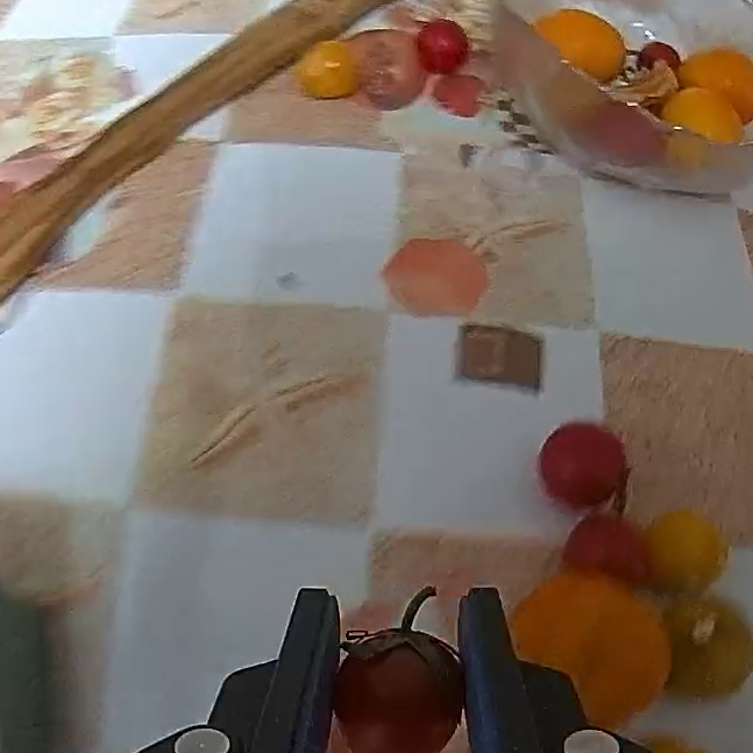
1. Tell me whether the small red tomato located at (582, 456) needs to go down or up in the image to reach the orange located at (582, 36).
Up
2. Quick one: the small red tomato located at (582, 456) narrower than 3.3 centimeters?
Yes
